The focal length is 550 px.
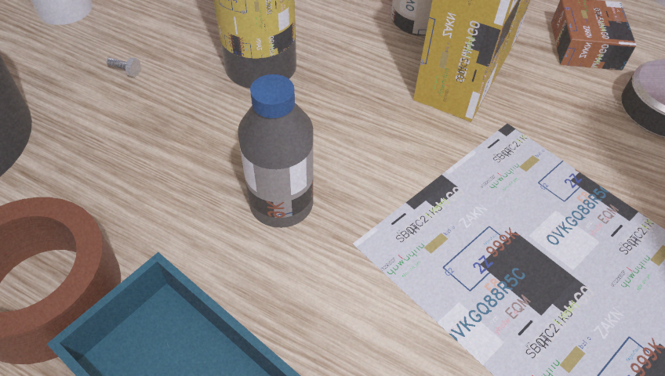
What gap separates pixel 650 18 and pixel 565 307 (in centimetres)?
42.2

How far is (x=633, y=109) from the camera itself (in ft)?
1.77

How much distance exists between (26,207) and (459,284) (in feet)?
1.09

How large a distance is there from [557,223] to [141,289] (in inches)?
13.43

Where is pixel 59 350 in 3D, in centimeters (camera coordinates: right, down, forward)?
(-17.6, 10.5, 35.8)

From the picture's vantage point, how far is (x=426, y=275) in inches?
17.28

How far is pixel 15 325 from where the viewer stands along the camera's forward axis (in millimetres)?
355

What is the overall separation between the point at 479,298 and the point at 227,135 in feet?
0.89

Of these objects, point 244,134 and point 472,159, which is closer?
point 244,134

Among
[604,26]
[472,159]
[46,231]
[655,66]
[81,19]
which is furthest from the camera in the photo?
[81,19]

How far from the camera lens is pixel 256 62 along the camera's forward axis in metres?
0.54

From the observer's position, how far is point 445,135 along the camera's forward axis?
0.53 metres

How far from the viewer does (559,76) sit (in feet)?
1.93

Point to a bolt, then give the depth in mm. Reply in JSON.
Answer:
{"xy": [129, 66], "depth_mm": 556}

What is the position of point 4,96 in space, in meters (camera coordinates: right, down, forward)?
(-0.280, -0.078, 0.472)

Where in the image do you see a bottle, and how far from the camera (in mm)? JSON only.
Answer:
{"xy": [277, 153], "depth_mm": 390}

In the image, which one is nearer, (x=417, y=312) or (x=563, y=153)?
(x=417, y=312)

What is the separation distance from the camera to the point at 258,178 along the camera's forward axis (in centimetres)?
41.5

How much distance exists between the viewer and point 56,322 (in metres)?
0.36

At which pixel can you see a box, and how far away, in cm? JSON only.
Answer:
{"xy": [592, 34], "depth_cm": 57.8}
